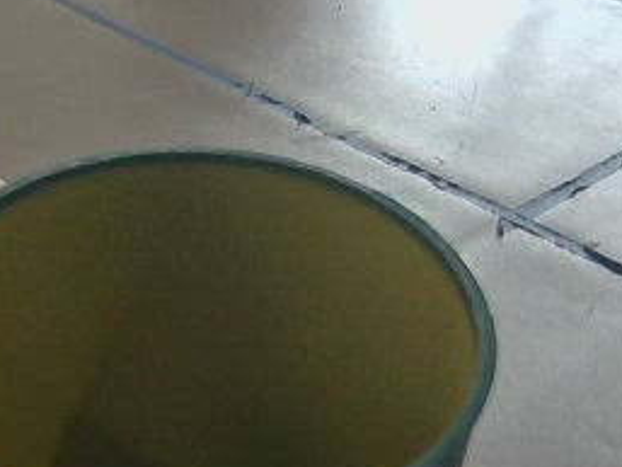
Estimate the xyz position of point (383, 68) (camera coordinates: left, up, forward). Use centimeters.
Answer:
(-4.5, 10.4, 73.9)

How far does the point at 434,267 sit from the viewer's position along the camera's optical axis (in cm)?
15.7

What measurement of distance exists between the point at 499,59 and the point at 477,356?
663 mm

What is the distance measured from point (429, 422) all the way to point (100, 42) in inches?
22.89

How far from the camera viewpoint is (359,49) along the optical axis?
0.764 meters

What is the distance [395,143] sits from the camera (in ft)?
2.100

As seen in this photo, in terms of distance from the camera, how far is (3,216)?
0.526 feet

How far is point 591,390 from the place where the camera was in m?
0.459

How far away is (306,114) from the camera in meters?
0.654

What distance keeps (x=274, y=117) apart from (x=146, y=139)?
0.084 m

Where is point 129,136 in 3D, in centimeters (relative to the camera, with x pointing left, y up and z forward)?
(9.5, 5.2, 59.2)

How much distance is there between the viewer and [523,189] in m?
0.613

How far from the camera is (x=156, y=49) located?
2.324 feet

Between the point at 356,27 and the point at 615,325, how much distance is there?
1.171 ft

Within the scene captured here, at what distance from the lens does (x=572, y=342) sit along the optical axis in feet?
1.599

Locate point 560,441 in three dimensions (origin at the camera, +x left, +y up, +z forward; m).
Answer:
(-0.090, -0.076, 0.425)
